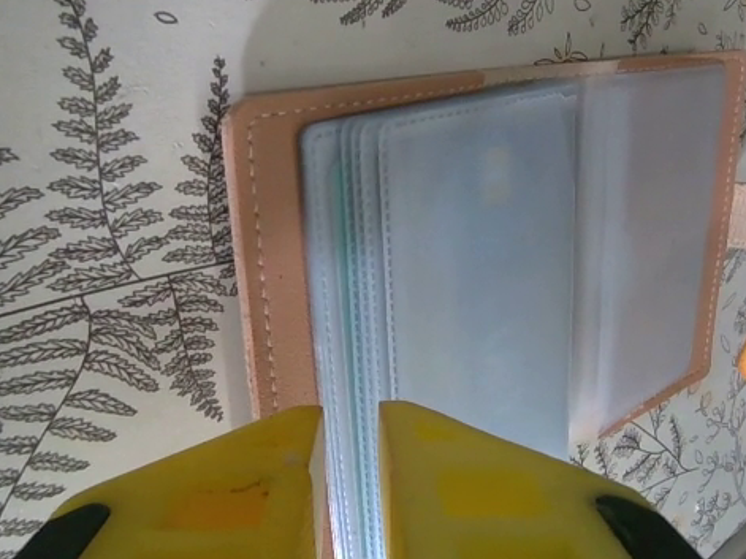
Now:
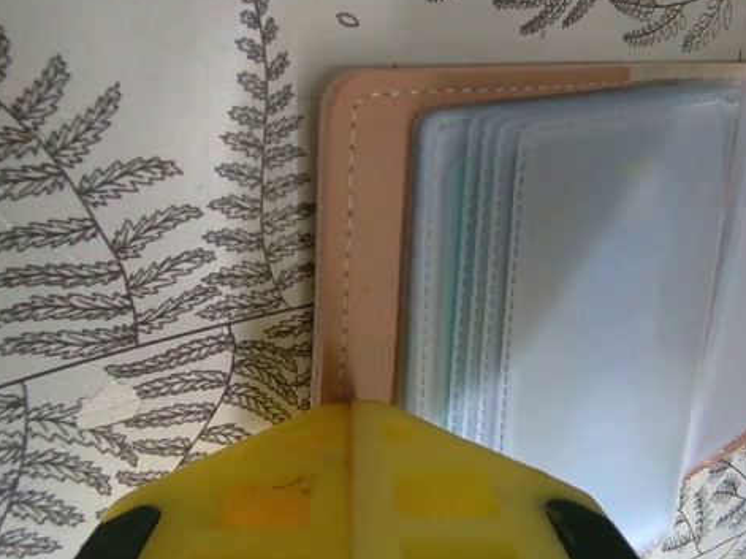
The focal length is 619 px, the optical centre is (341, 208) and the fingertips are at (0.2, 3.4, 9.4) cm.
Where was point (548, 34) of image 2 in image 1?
[369, 23]
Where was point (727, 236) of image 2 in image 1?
[585, 208]
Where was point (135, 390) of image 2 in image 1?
out of view
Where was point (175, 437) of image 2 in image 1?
[38, 404]
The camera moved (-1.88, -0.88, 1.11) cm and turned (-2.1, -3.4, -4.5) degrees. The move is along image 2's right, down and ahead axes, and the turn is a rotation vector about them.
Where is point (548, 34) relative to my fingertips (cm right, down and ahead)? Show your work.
Same point in image 1: (369, 23)
Lens distortion: small
With the camera's turn undone = (369, 23) rotated by (2.1, 3.4, 4.5) degrees = (422, 1)
Parallax in x = 422 - 548 = -126 px
Pixels from centre = 422 - 341 = 81 px
Depth = (focal length * move right - pixels from centre * move ahead) / parallax = (619 * (-1.88) - 81 * 1.11) / (-126) = (-1163.72 - 89.91) / (-126) = -1253.63 / (-126) = 9.9 cm
Right of the camera = (x - centre x) * depth / focal length = (548 - 341) * 9.9 / 619 = 3.3 cm
Down from the camera = (y - centre y) * depth / focal length = (34 - 208) * 9.9 / 619 = -2.8 cm
Offset = (right, down, depth) - fingertips = (3.3, -2.8, 9.9) - (0.2, 3.4, 9.4) = (3.1, -6.2, 0.5) cm
Is that point where the fingertips would close? no
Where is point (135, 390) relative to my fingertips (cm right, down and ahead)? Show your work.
Same point in image 1: out of view, so can't triangulate
Depth ~ 7.8 cm
Right of the camera = (x - centre x) * depth / focal length = (135 - 341) * 7.8 / 619 = -2.6 cm
Down from the camera = (y - centre y) * depth / focal length = (390 - 208) * 7.8 / 619 = 2.3 cm
Offset = (right, down, depth) - fingertips = (-2.6, 2.3, 7.8) - (0.2, 3.4, 9.4) = (-2.8, -1.1, -1.6) cm
Is that point where the fingertips would close? maybe
